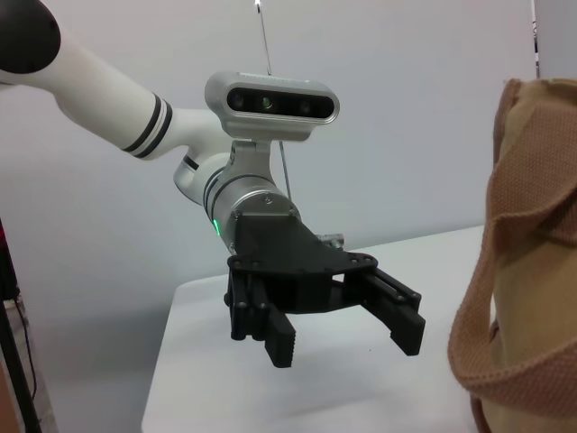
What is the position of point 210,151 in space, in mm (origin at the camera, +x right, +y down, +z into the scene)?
(-84, -67, 545)

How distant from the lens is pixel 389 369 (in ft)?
1.470

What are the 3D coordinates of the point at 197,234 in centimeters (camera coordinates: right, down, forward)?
(-14.1, 2.5, 79.8)

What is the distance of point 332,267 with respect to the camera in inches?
13.27

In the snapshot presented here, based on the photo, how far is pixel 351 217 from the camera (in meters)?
0.842

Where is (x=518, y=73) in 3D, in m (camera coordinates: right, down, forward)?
(0.338, -0.218, 0.832)

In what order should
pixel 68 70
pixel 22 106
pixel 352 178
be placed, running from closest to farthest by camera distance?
pixel 68 70 < pixel 22 106 < pixel 352 178

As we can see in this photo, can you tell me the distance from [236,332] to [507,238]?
0.155 m

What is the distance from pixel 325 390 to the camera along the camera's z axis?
0.430 metres

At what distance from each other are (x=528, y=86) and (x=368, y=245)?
559 millimetres

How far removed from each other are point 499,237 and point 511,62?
2.068 ft

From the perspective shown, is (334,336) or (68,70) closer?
(68,70)

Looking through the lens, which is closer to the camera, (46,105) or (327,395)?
(327,395)

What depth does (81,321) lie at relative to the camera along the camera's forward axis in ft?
2.635

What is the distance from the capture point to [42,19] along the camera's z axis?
41.1 centimetres

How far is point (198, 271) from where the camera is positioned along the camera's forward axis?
2.651 ft

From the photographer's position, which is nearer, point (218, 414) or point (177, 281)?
point (218, 414)

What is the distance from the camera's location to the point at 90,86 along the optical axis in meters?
0.463

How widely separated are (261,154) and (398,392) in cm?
22.2

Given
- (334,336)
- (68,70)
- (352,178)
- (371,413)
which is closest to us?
(371,413)

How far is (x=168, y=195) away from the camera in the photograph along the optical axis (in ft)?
2.565

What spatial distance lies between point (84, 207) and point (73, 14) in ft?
0.855

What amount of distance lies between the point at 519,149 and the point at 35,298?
0.715 meters
